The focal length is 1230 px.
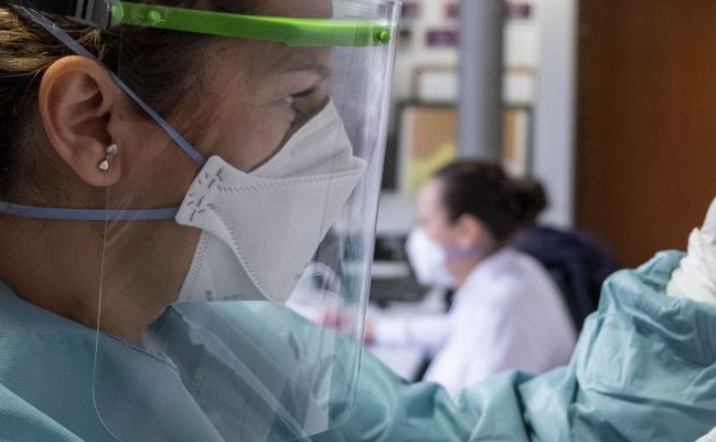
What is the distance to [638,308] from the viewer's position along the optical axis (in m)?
1.25

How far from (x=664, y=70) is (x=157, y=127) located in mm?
7118

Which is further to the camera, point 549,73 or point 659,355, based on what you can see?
point 549,73

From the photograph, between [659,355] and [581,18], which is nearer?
[659,355]

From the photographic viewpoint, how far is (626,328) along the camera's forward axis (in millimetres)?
1263

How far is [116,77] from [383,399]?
1.69 ft

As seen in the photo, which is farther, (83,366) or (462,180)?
(462,180)

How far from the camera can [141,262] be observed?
105 cm

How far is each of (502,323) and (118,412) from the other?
6.87ft

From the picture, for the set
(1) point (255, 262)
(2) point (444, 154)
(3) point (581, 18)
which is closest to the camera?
(1) point (255, 262)

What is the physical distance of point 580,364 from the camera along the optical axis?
4.31 feet

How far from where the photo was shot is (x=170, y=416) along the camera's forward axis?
103cm

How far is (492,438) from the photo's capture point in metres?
1.30

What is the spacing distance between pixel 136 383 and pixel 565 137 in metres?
5.84

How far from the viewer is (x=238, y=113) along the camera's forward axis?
1029mm

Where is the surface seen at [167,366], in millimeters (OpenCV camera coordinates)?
(-164, 125, 1072)

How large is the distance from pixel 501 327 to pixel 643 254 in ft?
16.7

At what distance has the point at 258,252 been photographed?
1.08 meters

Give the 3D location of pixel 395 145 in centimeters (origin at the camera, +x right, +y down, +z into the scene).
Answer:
(21, -41, 671)

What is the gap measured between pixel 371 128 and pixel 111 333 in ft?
0.96

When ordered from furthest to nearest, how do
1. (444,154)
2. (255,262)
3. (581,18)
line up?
1. (581,18)
2. (444,154)
3. (255,262)

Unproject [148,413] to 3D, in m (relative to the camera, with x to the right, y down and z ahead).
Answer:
(-0.17, 0.16, 1.02)

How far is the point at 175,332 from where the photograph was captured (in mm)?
1122
